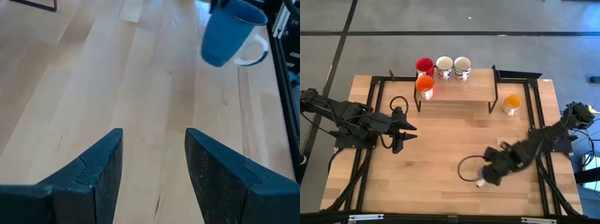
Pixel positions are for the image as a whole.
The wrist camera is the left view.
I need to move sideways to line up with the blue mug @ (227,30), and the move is 16 cm to the right.
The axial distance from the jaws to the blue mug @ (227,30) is 33 cm.
